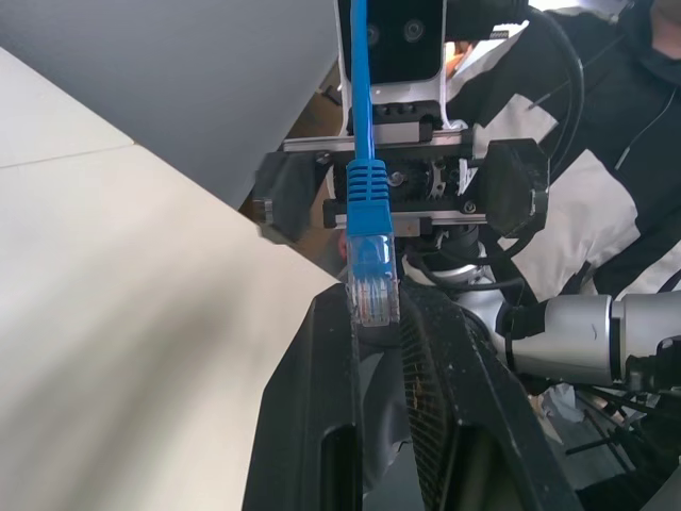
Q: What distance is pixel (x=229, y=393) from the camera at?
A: About 13.7 inches.
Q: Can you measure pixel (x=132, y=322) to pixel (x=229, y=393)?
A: About 3.9 inches.
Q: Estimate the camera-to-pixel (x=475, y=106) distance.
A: About 35.1 inches.
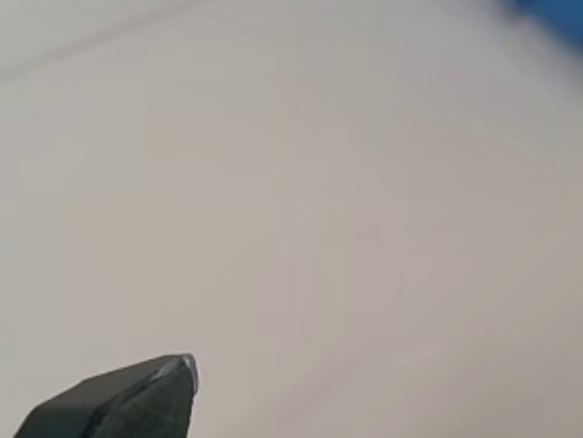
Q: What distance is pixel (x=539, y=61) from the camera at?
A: About 11.4 inches.
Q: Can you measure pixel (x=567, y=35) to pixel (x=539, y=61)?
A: About 0.6 inches.
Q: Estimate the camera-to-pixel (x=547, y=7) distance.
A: About 11.6 inches.
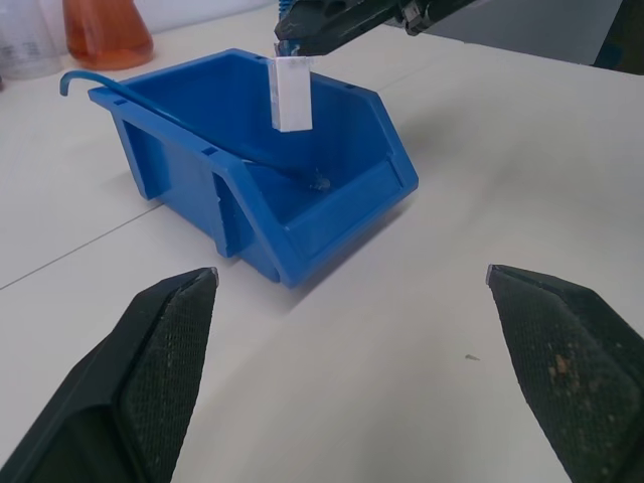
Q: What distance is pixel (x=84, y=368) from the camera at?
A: About 2.4 inches.
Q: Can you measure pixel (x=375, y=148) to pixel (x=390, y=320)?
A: About 4.3 inches.
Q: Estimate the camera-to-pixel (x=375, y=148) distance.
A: About 10.0 inches.
